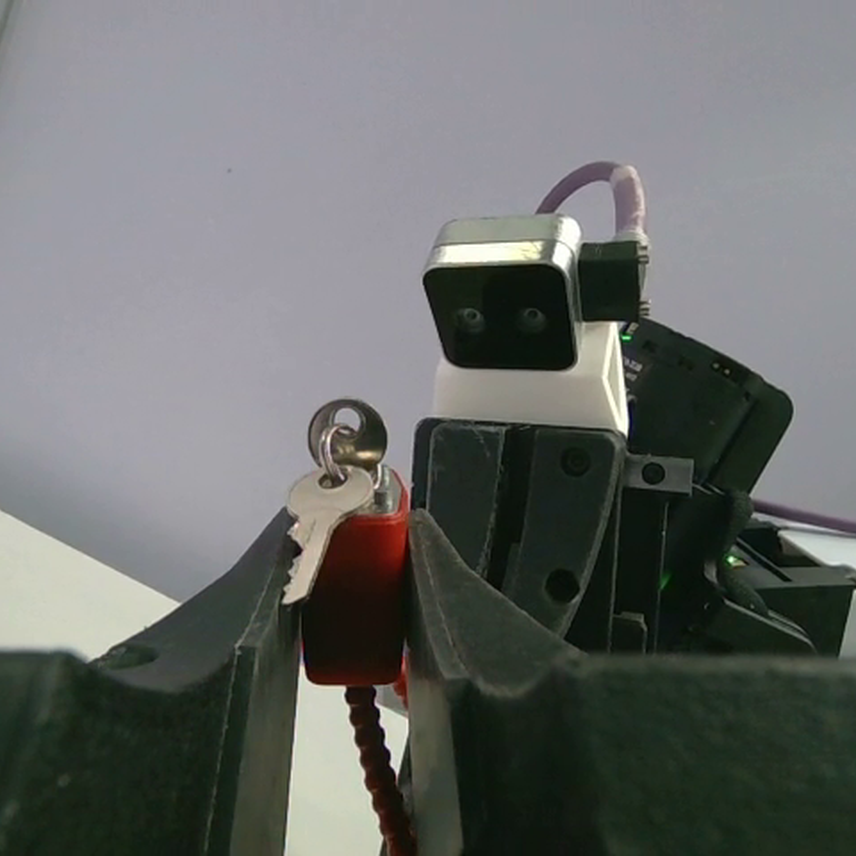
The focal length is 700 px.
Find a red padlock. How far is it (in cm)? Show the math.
Pixel: (355, 607)
Endpoints: (352, 686), (357, 514)
Apparent size = sqrt((357 - 352)^2 + (686 - 514)^2) = 172 px
True size: about 3.1 cm
Depth = focal length * true size / apparent size = 700 * 3.1 / 172 = 12.6 cm
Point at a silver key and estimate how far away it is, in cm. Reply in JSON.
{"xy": [320, 507], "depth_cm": 11.6}
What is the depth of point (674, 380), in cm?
24.4
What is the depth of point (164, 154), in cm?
62.2
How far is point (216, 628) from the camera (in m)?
0.09
